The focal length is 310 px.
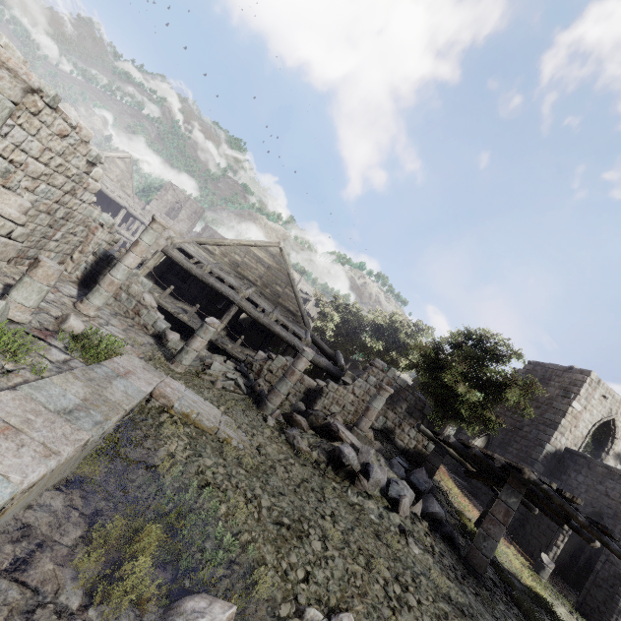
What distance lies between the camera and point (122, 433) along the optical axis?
6.10 m

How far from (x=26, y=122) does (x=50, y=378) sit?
6.39 m

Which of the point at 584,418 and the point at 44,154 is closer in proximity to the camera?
the point at 44,154

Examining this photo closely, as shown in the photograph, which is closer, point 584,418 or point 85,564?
point 85,564

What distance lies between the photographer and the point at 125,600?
140 inches

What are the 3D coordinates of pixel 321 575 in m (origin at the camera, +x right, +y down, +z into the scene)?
(0.19, 4.84, 5.76)

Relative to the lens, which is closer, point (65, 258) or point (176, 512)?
point (176, 512)

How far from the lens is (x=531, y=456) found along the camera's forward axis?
18.2m

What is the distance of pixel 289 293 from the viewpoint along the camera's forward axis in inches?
739

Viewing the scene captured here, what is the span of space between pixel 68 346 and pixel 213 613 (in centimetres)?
622

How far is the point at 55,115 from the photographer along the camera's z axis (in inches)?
308

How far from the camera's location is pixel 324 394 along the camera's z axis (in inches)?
571

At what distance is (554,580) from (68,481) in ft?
71.9

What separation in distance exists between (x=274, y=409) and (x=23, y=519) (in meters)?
8.14

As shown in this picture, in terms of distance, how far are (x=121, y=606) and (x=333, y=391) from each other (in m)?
11.5

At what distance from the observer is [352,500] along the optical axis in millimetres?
8692

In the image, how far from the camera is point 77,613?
3145mm

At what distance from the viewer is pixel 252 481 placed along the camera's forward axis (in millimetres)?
7130

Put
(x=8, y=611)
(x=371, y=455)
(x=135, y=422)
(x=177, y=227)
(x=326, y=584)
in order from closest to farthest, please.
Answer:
(x=8, y=611), (x=326, y=584), (x=135, y=422), (x=371, y=455), (x=177, y=227)

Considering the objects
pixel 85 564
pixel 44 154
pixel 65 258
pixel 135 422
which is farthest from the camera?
pixel 65 258

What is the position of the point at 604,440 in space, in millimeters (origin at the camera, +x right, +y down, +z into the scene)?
(17858, 7898, 19228)

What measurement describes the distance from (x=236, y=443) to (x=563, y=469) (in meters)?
19.3

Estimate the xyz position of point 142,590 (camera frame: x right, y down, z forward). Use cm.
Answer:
(-202, 336, 376)
